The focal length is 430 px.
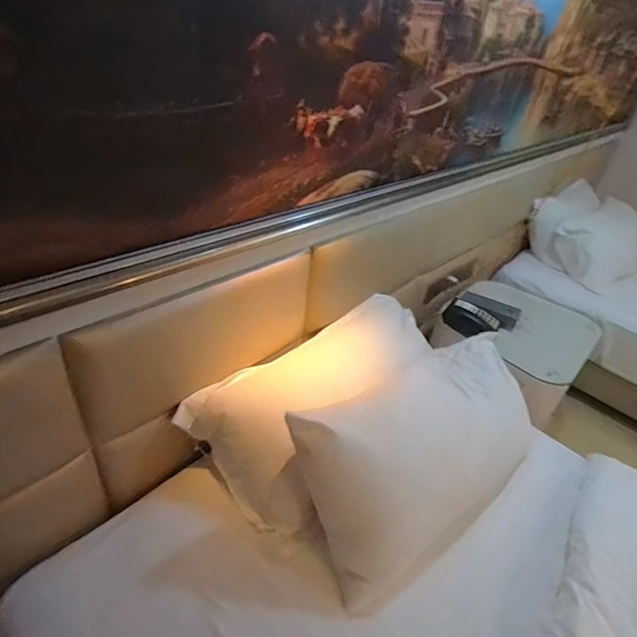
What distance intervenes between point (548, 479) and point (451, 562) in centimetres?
38.1

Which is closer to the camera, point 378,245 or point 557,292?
point 378,245

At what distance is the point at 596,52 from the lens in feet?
6.472

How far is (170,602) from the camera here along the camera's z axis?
83.6 centimetres

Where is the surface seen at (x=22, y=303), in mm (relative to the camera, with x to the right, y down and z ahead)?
(-470, -23, 679)

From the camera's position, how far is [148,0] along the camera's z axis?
0.582 m

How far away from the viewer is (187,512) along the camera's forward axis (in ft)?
3.190

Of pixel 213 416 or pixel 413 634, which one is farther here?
pixel 213 416

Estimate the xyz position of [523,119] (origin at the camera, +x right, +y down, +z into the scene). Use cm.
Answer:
(82.9, -80.3, 173.3)

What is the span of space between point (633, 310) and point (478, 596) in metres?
1.856

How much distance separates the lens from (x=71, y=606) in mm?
791

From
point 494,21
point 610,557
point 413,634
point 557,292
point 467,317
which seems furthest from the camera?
point 557,292

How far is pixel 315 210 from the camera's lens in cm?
108.9

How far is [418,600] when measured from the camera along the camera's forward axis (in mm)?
899

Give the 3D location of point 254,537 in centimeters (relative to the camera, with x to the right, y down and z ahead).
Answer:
(-14.0, 48.2, 94.1)

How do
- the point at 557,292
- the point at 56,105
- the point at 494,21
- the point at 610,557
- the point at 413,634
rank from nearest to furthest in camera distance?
the point at 56,105 → the point at 413,634 → the point at 610,557 → the point at 494,21 → the point at 557,292

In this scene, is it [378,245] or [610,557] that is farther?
[378,245]

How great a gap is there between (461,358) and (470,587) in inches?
22.33

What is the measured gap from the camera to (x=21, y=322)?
2.256ft

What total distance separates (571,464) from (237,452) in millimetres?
904

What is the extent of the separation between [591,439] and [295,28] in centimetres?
248.3

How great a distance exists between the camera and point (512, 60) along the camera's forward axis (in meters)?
1.452

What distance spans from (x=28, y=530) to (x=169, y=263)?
24.03 inches
